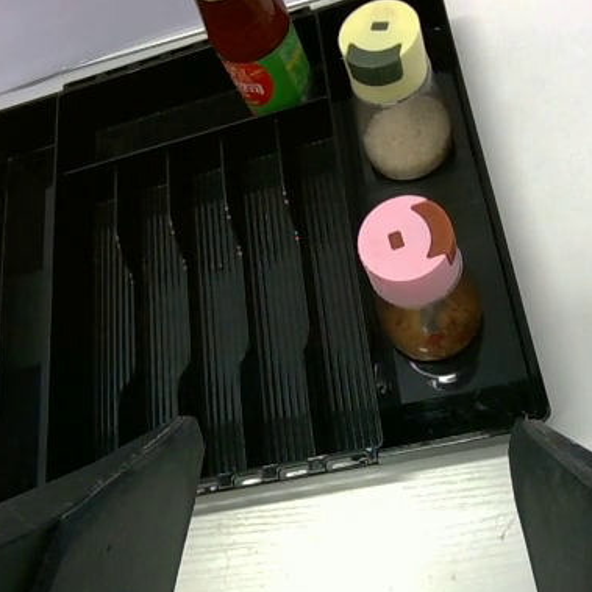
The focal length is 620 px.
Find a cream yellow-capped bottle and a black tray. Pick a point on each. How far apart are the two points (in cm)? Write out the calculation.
Cream yellow-capped bottle: pixel (392, 88), depth ≈ 35.2 cm
Black tray: pixel (13, 333), depth ≈ 46.9 cm
Gap in the image plane ≈ 31.5 cm
Depth gap = 46.9 - 35.2 = 11.7 cm
Straight-line distance = √(gap in the image plane² + depth gap²) = √(31.5² + 11.7²) = 33.6 cm
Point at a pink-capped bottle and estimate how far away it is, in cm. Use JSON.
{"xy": [414, 272], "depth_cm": 29.2}
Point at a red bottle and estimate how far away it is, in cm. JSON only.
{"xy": [252, 36], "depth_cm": 37.4}
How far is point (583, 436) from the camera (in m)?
0.353
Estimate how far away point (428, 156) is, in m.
0.412
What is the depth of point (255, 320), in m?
0.418
